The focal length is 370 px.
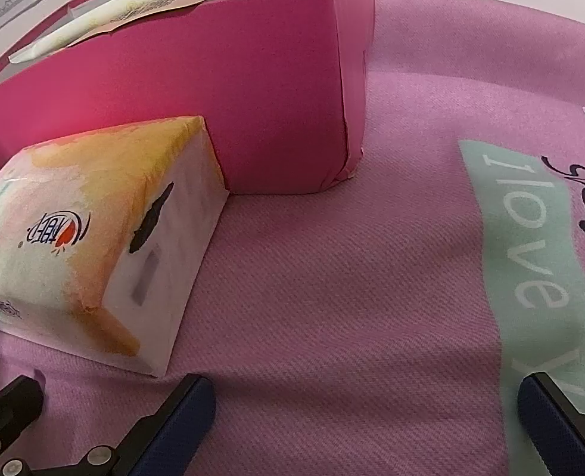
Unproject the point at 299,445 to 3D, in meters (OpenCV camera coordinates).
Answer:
(0.000, 0.060, 0.096)

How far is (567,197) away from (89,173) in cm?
19.3

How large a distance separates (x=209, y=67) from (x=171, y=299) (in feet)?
0.265

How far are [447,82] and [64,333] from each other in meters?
0.256

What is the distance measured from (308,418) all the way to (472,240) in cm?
8.8

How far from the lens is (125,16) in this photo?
0.115 metres

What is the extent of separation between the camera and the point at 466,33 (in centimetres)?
22.8

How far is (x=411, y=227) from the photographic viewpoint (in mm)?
141

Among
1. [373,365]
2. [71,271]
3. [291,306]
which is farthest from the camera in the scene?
[291,306]

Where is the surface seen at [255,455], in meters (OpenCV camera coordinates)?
(-0.014, 0.064, 0.096)

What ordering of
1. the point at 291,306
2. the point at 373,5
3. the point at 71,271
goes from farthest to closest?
the point at 373,5 > the point at 291,306 > the point at 71,271

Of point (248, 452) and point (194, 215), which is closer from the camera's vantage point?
point (248, 452)

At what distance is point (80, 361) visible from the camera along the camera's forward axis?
12.7 cm

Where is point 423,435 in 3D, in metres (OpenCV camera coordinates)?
(0.036, 0.057, 0.091)

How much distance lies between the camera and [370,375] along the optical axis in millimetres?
106

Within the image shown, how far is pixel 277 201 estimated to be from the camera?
16.7cm

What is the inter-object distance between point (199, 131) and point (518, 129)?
17.8 cm

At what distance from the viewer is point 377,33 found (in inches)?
9.87

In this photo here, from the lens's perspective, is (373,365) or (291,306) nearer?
(373,365)

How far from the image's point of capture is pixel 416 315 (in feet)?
0.385

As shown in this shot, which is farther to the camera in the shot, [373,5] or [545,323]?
[373,5]

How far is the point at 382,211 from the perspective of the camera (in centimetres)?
15.2

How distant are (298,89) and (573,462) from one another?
5.41 inches
